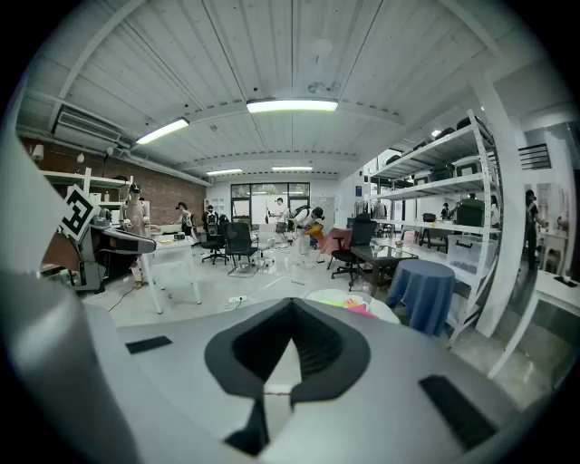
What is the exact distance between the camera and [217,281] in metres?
2.061

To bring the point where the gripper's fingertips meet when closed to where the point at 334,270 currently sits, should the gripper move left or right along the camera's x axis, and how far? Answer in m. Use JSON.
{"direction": "right", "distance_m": 0.850}

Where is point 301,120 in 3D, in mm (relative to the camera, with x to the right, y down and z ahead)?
(161, -2087, 2212)

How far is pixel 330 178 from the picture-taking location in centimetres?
538.4

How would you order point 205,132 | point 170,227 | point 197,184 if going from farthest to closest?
point 197,184 → point 205,132 → point 170,227

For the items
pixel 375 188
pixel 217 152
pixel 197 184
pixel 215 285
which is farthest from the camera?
pixel 375 188

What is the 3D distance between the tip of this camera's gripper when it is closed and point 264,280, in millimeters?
2324

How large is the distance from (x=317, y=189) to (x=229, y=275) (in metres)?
4.430

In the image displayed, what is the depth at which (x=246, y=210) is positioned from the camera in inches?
205.52

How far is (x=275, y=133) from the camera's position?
105.51 inches

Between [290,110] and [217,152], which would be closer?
[290,110]

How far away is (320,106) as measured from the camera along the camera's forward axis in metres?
1.442

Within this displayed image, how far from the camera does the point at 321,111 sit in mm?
1947

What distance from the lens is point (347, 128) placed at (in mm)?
2348

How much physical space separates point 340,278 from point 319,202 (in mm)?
3580

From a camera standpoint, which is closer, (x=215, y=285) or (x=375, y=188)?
(x=215, y=285)

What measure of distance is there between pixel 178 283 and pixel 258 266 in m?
1.551

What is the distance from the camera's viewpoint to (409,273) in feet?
2.773

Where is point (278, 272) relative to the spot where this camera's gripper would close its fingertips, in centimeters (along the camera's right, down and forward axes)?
(-27.1, 79.8, 247.2)

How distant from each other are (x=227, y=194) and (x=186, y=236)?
404.0 centimetres

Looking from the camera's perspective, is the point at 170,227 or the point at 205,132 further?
the point at 205,132

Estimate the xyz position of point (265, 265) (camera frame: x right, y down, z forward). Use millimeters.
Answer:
(-616, 806, 2929)

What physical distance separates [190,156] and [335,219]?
5.489 meters

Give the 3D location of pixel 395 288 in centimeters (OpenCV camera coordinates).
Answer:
(87.9, 51.5, 95.3)

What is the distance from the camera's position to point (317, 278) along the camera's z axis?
2.294 meters

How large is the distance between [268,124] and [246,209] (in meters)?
3.460

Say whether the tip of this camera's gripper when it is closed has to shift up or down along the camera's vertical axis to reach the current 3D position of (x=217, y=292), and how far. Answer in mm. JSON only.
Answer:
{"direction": "down", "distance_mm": 877}
